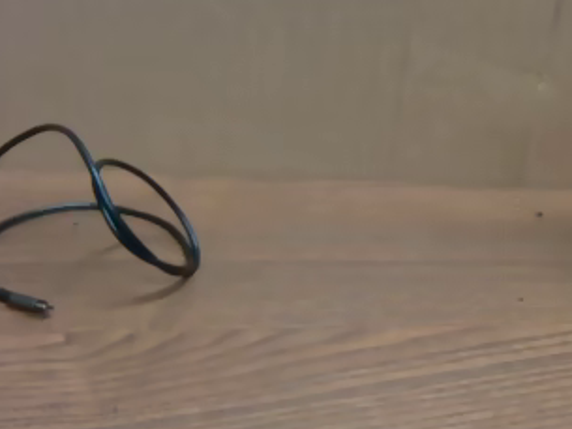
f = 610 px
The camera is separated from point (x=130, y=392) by 35.3 centimeters.
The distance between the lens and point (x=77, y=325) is 40.8 centimeters.
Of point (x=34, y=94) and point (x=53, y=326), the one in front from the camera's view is point (x=53, y=326).
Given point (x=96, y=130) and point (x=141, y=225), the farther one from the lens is point (x=96, y=130).
